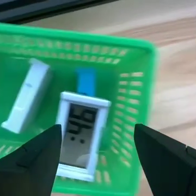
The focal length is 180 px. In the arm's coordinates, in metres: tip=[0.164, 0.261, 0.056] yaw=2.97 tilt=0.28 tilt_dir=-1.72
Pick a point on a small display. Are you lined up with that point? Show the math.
Small display: pixel (81, 133)
Where the gripper would land: (97, 124)
Gap right in the picture ~ -0.012 m
Gap up in the picture ~ -0.007 m
Picture right, in the arm's axes = (cos(yaw), sin(yaw)) = (cos(2.97), sin(2.97)) = (-0.985, 0.171)
Picture up, in the arm's axes = (-sin(yaw), cos(yaw)) = (-0.171, -0.985)
Move = gap right * picture right + gap up * picture up = -0.012 * (-0.985, 0.171) + (-0.007) * (-0.171, -0.985) = (0.013, 0.005) m
Goal = tip + move = (0.164, 0.261) + (0.013, 0.005) = (0.177, 0.266) m
Distance to move = sqrt(0.013**2 + 0.005**2) = 0.014 m
Lined up (within 0.02 m)? 0.014 < 0.02, so yes
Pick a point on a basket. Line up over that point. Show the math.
Basket: pixel (43, 32)
Where the gripper would land: (97, 124)
Gap right in the picture ~ -0.036 m
Gap up in the picture ~ 0.063 m
Picture right, in the arm's axes = (cos(yaw), sin(yaw)) = (cos(2.97), sin(2.97)) = (-0.985, 0.171)
Picture up, in the arm's axes = (-sin(yaw), cos(yaw)) = (-0.171, -0.985)
Move = gap right * picture right + gap up * picture up = -0.036 * (-0.985, 0.171) + 0.063 * (-0.171, -0.985) = (0.025, -0.068) m
Goal = tip + move = (0.164, 0.261) + (0.025, -0.068) = (0.189, 0.193) m
Distance to move = sqrt(0.025**2 + (-0.068)**2) = 0.072 m
Lined up to begin with (within 0.02 m)? 0.072 >= 0.02, so no
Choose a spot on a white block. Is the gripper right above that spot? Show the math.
White block: pixel (25, 97)
Where the gripper would land: (97, 124)
Gap right in the picture ~ -0.056 m
Gap up in the picture ~ 0.019 m
Picture right, in the arm's axes = (cos(yaw), sin(yaw)) = (cos(2.97), sin(2.97)) = (-0.985, 0.171)
Picture up, in the arm's axes = (-sin(yaw), cos(yaw)) = (-0.171, -0.985)
Move = gap right * picture right + gap up * picture up = -0.056 * (-0.985, 0.171) + 0.019 * (-0.171, -0.985) = (0.052, -0.028) m
Goal = tip + move = (0.164, 0.261) + (0.052, -0.028) = (0.216, 0.233) m
Distance to move = sqrt(0.052**2 + (-0.028)**2) = 0.059 m
Lined up (within 0.02 m)? 0.059 >= 0.02, so no
